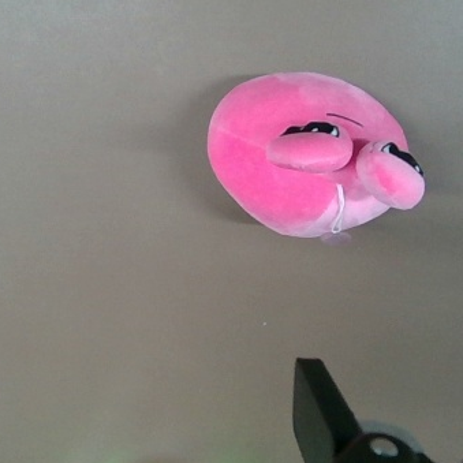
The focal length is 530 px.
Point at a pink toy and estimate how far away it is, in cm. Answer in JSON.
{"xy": [306, 150], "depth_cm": 38.4}
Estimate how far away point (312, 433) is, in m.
0.132
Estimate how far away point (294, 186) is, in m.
0.444
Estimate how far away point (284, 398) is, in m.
0.645
